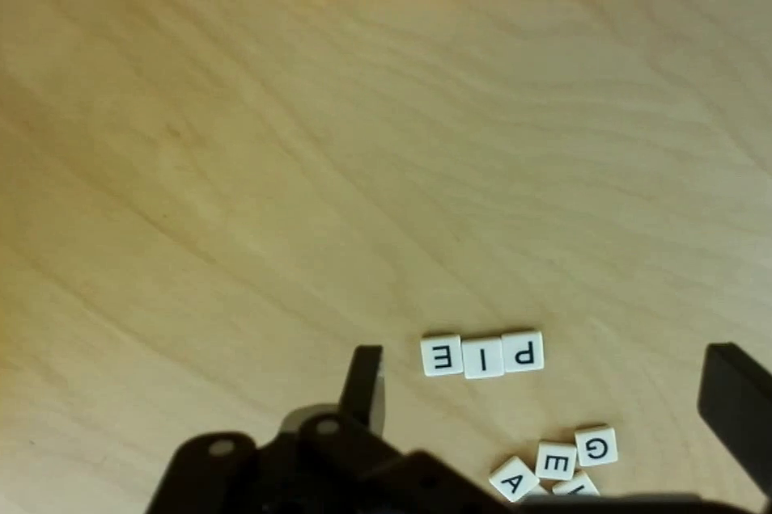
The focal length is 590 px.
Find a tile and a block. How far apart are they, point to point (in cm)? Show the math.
Tile: pixel (482, 350), depth ~ 27.6 cm
Block: pixel (522, 343), depth ~ 27.5 cm
Gap across the image ~ 1.9 cm
Depth gap = 27.6 - 27.5 = 0.1 cm
Distance = sqrt(gap across the image**2 + depth gap**2) = sqrt(1.9**2 + 0.1**2) = 1.9 cm
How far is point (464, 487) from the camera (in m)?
0.09
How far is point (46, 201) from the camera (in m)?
0.27
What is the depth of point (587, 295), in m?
0.27
